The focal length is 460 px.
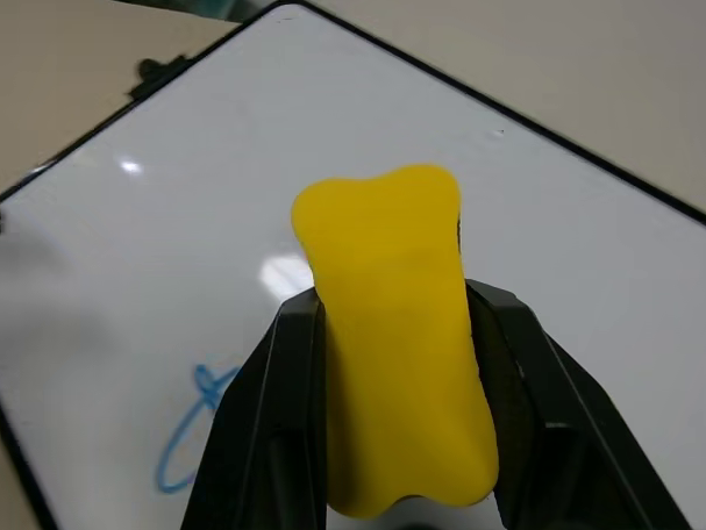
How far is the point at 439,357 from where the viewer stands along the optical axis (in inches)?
3.16

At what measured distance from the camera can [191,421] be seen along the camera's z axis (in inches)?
5.32

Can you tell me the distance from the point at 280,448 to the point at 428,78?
166mm

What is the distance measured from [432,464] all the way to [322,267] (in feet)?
0.132

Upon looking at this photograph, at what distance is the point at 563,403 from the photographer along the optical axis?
63mm

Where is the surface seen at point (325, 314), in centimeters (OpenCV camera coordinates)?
(-0.5, 0.9, 8.7)

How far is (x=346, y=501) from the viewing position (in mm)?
77

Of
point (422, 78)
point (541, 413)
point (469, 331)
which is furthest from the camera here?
point (422, 78)

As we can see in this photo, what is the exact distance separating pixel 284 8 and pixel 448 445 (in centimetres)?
22.8

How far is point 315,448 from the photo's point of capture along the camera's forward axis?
0.063 meters

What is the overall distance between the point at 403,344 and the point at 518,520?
0.105ft

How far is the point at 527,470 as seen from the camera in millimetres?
65

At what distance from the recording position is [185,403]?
0.138m

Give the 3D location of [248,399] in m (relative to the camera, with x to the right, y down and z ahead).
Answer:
(-0.015, 0.019, 0.065)

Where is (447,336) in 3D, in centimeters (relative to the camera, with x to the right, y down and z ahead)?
(1.7, 1.3, 8.2)

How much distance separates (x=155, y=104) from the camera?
0.207 m

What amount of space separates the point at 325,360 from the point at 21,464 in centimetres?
11.0

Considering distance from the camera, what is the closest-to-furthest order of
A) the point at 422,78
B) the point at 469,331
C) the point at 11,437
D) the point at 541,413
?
the point at 541,413, the point at 469,331, the point at 11,437, the point at 422,78

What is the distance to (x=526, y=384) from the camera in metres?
0.064

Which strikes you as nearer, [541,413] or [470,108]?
[541,413]

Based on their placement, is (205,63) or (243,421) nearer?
(243,421)

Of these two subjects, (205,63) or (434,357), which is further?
(205,63)

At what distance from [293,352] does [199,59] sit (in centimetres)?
20.0
